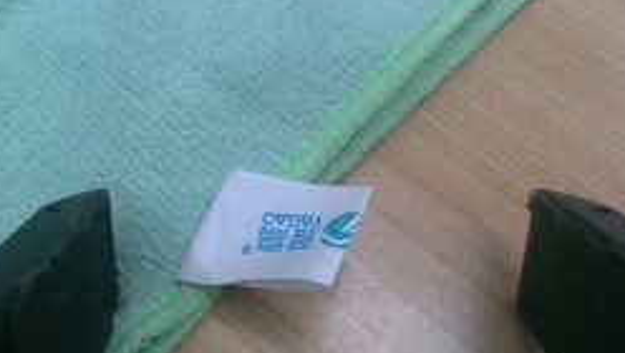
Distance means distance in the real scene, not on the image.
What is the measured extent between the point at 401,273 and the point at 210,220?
0.040 meters

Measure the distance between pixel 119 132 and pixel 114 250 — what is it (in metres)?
0.023

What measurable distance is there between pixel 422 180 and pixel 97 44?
73mm

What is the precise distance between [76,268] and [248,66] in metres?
0.055

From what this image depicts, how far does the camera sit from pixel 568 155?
12.0 cm

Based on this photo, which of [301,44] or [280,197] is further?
[301,44]

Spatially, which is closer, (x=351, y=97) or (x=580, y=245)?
(x=580, y=245)

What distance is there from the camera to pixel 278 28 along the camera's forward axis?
115mm

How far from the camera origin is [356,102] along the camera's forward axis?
0.352 ft

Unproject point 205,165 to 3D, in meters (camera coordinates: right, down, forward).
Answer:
(-0.019, -0.002, 0.098)

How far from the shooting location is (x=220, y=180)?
0.097 meters

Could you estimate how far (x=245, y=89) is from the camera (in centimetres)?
10.6

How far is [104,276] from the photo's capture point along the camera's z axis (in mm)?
80

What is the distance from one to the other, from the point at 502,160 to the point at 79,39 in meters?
0.092

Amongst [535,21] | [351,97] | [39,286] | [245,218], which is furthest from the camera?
[535,21]

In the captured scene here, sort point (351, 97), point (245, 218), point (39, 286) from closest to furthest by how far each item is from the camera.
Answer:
point (39, 286), point (245, 218), point (351, 97)

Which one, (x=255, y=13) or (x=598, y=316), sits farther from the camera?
(x=255, y=13)

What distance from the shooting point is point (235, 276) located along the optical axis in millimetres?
83

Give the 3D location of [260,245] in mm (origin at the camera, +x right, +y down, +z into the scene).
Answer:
(-8, 11, 84)

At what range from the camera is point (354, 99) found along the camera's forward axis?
4.18 inches

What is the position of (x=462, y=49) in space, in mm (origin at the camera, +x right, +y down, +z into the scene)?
(34, -29, 130)

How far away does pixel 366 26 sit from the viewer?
116 millimetres

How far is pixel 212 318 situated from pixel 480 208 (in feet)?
0.189
